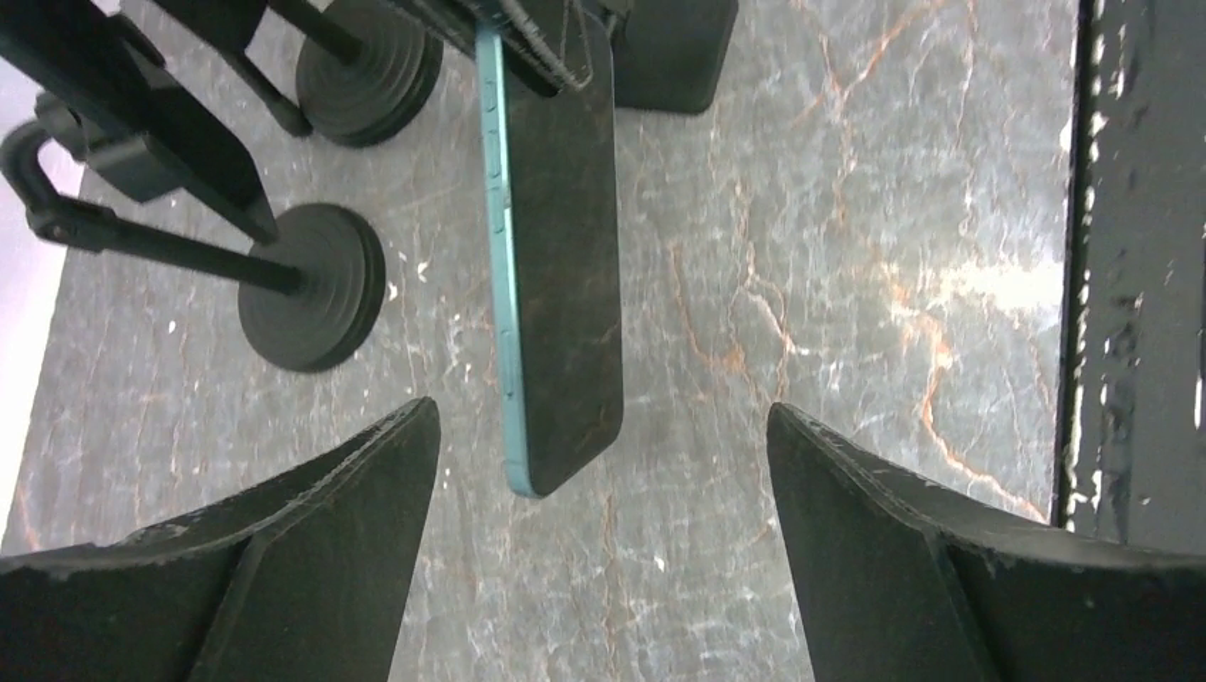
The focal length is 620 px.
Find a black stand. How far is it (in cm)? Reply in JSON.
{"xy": [370, 60], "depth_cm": 39.1}
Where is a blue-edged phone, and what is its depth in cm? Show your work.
Pixel: (546, 134)
Edge pixels: (546, 97), (571, 477)
Span in the image = √((571 - 546)² + (477 - 97)²) = 381 px
Physical span ≈ 11.6 cm
Distance from the camera = focal length · physical span / span in the image = 620 · 11.6 / 381 = 18.9 cm
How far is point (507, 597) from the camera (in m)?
0.328
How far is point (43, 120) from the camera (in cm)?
23.4
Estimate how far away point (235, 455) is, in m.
0.412
